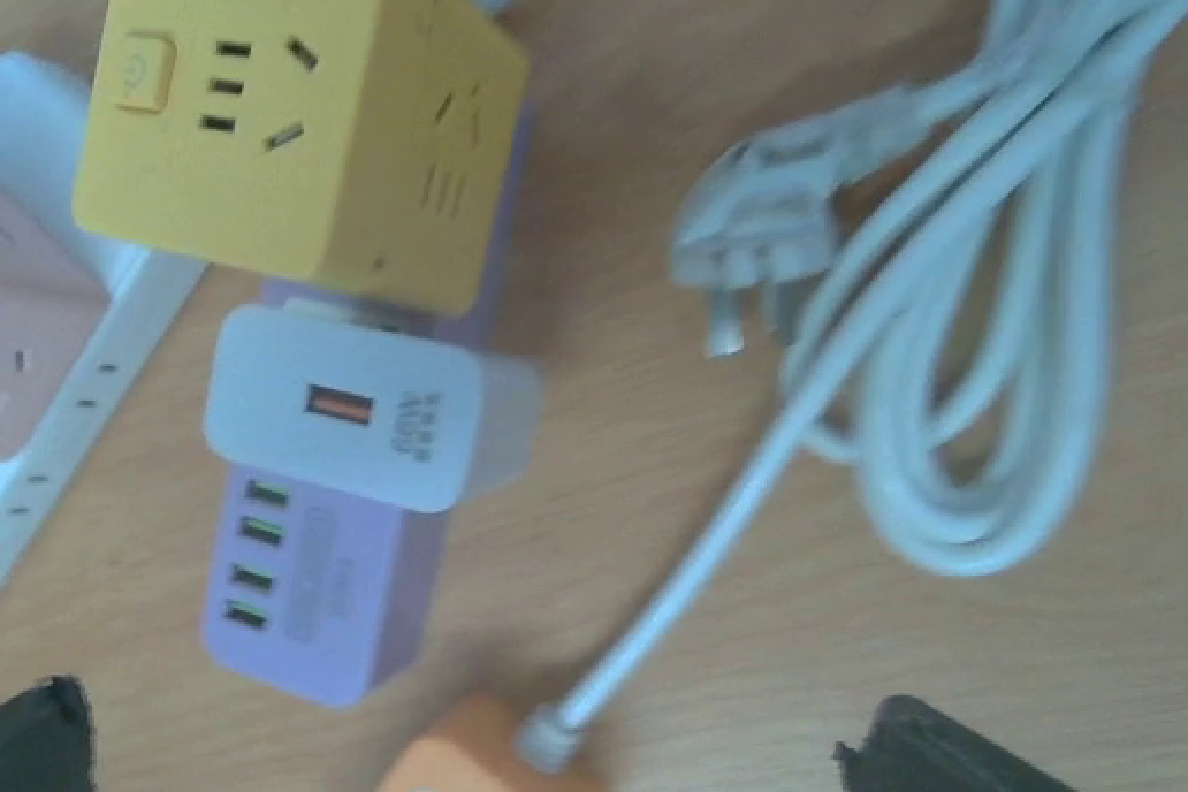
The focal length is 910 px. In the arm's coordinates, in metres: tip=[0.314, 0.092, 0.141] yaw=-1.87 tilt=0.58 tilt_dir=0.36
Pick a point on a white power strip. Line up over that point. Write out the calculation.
White power strip: pixel (21, 130)
Going straight down, the gripper lands at: (669, 569)
Offset right in the image ≈ -0.172 m
Offset up in the image ≈ 0.113 m
Image right, in the arm's axes = (cos(yaw), sin(yaw)) = (cos(-1.87), sin(-1.87)) = (-0.295, -0.956)
Image up, in the arm's axes = (-sin(yaw), cos(yaw)) = (0.956, -0.295)
Move = offset right × image right + offset up × image up = -0.172 × (-0.295, -0.956) + 0.113 × (0.956, -0.295) = (0.159, 0.131) m
New position = tip + move = (0.314, 0.092) + (0.159, 0.131) = (0.473, 0.223) m
Distance to move = √(0.159² + 0.131²) = 0.206 m
Lined up to begin with (within 0.02 m)? 0.206 ≥ 0.02, so no
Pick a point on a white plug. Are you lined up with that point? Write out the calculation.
White plug: pixel (410, 422)
Going straight down, the gripper lands at: (669, 569)
Offset right in the image ≈ -0.031 m
Offset up in the image ≈ 0.033 m
Image right, in the arm's axes = (cos(yaw), sin(yaw)) = (cos(-1.87), sin(-1.87)) = (-0.295, -0.956)
Image up, in the arm's axes = (-sin(yaw), cos(yaw)) = (0.956, -0.295)
Move = offset right × image right + offset up × image up = -0.031 × (-0.295, -0.956) + 0.033 × (0.956, -0.295) = (0.041, 0.020) m
New position = tip + move = (0.314, 0.092) + (0.041, 0.020) = (0.355, 0.112) m
Distance to move = √(0.041² + 0.020²) = 0.046 m
Lined up (within 0.02 m)? 0.046 ≥ 0.02, so no
